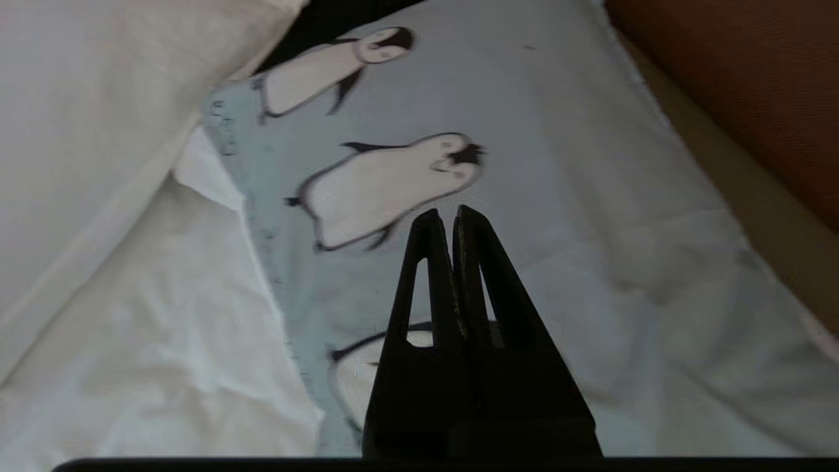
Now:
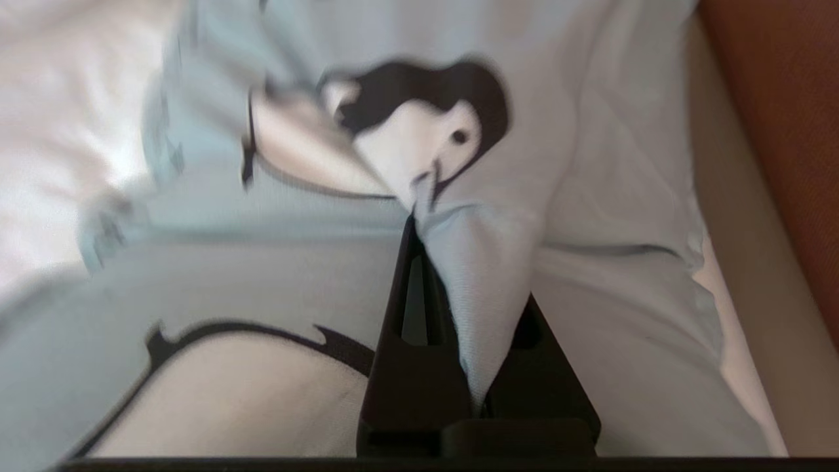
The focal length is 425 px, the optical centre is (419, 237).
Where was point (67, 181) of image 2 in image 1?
[158, 396]
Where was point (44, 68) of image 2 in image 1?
[111, 305]
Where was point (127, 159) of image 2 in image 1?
[199, 357]
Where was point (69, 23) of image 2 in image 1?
[118, 259]
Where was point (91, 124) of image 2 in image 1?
[161, 337]
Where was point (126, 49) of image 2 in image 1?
[167, 261]
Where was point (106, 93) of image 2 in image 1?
[164, 305]
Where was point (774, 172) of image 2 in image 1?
[769, 153]
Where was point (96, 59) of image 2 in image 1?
[147, 280]
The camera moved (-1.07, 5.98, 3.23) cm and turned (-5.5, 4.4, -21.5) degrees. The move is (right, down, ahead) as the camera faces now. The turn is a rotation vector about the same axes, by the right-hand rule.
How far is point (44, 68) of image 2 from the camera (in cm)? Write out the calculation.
Match in image 1: (111, 305)
Lens distortion: small
Corrected for the turn = (111, 305) rotated by (5.5, -4.4, 21.5) degrees = (62, 136)
Shift in y = 136 - 68 = 68 px
Pixels from centre = 136 - 237 = -101 px
Depth = (focal length * move down - pixels from centre * move ahead) / shift = (425 * 5.98 - (-101) * 3.23) / 68 = (2541.5 - (-326.23)) / 68 = 2867.73 / 68 = 42.2 cm
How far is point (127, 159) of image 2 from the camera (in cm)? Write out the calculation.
Match in image 1: (199, 357)
Lens distortion: small
Corrected for the turn = (199, 357) rotated by (5.5, -4.4, 21.5) degrees = (137, 222)
Shift in y = 222 - 159 = 63 px
Pixels from centre = 222 - 237 = -15 px
Depth = (focal length * move down - pixels from centre * move ahead) / shift = (425 * 5.98 - (-15) * 3.23) / 63 = (2541.5 - (-48.45)) / 63 = 2589.95 / 63 = 41.1 cm
